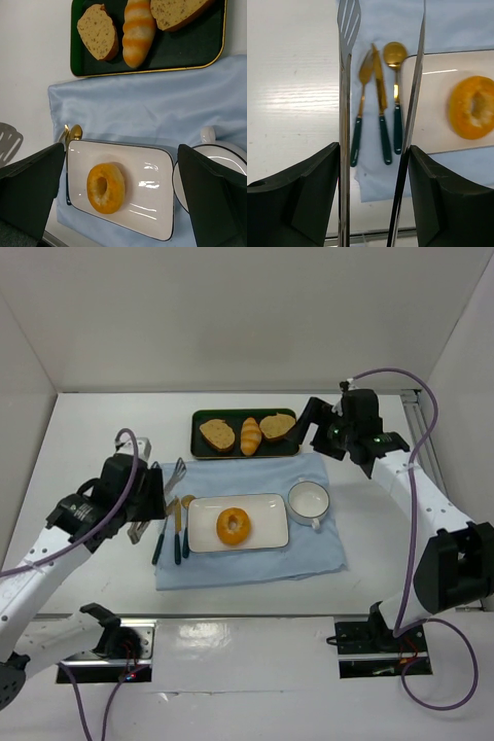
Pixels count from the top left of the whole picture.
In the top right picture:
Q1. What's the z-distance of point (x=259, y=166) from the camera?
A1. 33.1 centimetres

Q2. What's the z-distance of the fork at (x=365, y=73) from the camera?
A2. 31.9 centimetres

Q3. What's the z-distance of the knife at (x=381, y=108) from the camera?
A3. 32.6 centimetres

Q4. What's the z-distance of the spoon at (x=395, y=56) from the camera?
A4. 32.2 centimetres

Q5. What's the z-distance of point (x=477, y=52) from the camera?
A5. 30.6 centimetres

